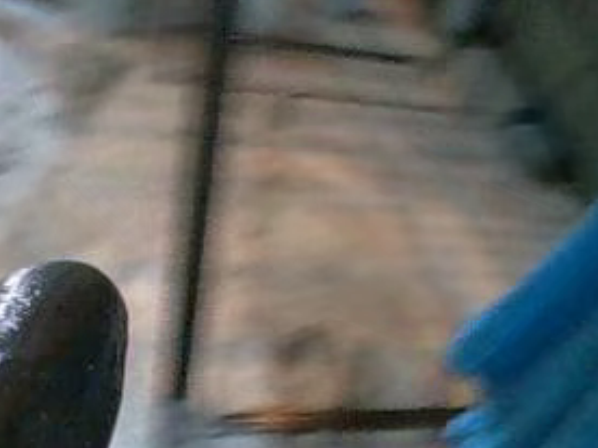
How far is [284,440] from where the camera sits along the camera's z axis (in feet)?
3.157

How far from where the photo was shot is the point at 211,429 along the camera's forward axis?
0.935m

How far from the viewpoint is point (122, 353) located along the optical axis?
101 millimetres

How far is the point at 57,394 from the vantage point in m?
0.078

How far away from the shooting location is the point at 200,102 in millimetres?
766

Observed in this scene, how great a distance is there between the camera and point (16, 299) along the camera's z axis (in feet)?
0.295
